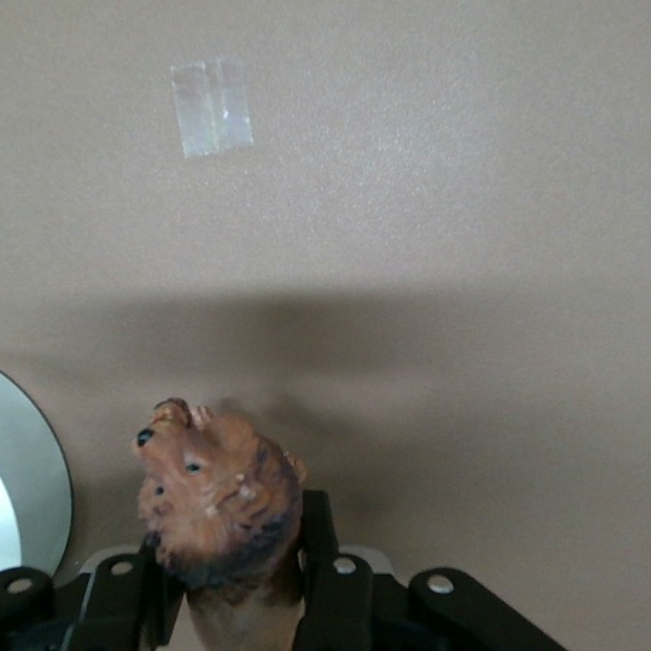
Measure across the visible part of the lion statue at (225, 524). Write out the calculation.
Physical size ≈ 3.5 cm
Endpoints: (144, 524), (302, 524)
Size in the image = 302 - 144 = 158 px
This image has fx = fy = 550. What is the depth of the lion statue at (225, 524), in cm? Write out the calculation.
Distance from the camera = focal length × physical size / size in the image = 550 × 3.5 / 158 = 12.2 cm
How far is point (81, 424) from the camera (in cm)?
19.5
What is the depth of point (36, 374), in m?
0.193
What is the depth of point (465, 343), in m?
0.185
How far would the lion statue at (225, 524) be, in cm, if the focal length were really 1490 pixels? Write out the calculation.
Distance from the camera = focal length × physical size / size in the image = 1490 × 3.5 / 158 = 33.0 cm
